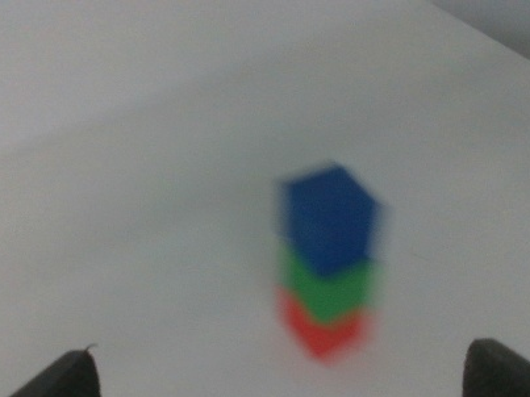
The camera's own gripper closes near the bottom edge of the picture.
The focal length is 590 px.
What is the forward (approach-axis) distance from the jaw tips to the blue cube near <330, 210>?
0.27 m
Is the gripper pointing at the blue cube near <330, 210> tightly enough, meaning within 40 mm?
nope
